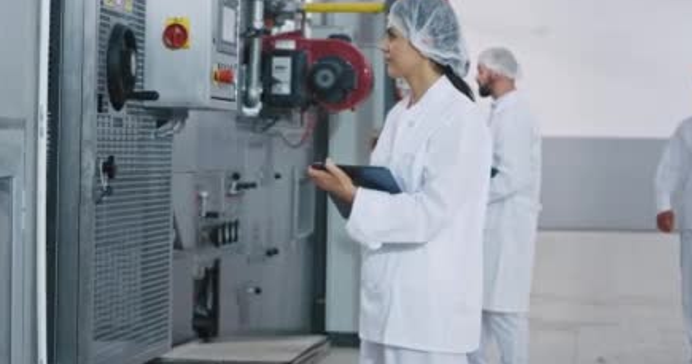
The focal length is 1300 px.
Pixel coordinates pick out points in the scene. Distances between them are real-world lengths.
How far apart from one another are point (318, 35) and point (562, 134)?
10.3 metres

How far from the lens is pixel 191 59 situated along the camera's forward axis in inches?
146

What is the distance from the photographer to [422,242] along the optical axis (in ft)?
9.84

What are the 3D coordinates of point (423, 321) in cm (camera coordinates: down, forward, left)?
(32, 302, -18)

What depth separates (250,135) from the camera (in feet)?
17.1

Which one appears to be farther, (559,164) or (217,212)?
(559,164)

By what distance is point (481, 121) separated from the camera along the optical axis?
10.1 ft

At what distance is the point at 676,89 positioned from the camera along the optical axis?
639 inches

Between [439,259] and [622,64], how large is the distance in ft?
45.3

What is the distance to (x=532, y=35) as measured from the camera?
1644cm

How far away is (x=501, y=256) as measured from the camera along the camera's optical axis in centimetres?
535

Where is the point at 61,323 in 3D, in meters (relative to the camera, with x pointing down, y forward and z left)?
(0.37, 3.41, 0.74)

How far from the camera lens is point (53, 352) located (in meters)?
3.44

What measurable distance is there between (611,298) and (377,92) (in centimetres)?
370

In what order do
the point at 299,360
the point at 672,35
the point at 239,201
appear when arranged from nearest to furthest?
1. the point at 299,360
2. the point at 239,201
3. the point at 672,35

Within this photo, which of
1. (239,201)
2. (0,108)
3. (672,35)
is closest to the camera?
(0,108)

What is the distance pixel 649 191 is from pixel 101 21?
45.3ft

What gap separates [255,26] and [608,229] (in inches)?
478

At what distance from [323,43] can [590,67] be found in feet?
36.7

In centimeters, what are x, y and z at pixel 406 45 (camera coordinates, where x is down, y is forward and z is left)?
(-34, 323, -15)

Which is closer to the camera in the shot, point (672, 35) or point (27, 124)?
point (27, 124)

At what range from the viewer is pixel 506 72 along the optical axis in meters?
5.60

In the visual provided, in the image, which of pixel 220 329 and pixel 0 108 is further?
pixel 220 329
